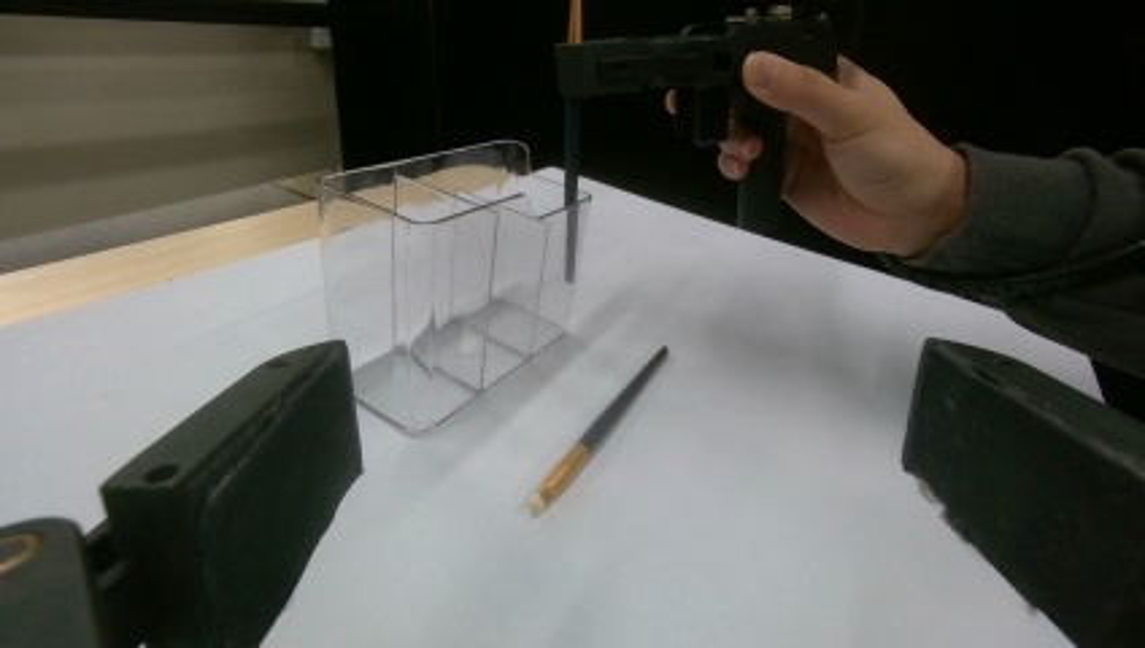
Could you tell me whether the organizer at (452, 230) would fit into a gap 7 centimetres wide? Reply YES or NO.
Answer:
NO.
Report the depth value at the organizer at (452, 230). Give it in cm.
Answer:
21.8
